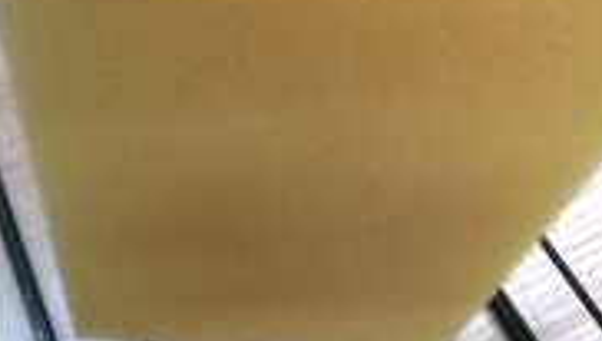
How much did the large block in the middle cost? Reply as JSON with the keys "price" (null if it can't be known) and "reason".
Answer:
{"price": null, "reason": "The photo doesn't show what the block cost."}
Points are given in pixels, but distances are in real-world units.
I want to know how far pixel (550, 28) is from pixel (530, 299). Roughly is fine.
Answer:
5 inches
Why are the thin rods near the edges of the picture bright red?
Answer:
The thin rods aren't bright red; they are dark, close to black.
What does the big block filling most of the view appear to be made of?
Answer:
Soft foam or sponge
